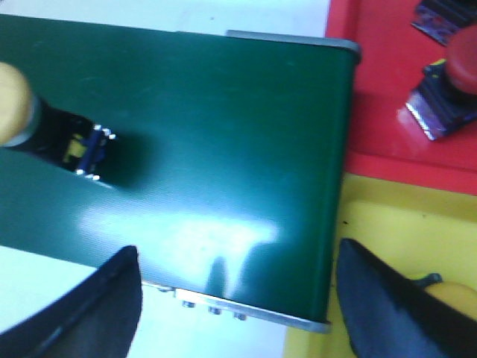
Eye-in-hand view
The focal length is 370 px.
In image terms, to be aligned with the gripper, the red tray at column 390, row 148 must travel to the left.
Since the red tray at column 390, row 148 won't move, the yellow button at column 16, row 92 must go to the right in the image to meet it.
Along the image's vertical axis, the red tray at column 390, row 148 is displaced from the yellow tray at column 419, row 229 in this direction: up.
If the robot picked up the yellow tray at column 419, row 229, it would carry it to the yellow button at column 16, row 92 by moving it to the left in the frame.
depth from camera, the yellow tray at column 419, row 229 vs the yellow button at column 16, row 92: farther
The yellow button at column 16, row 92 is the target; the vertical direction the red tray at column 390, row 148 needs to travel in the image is up.
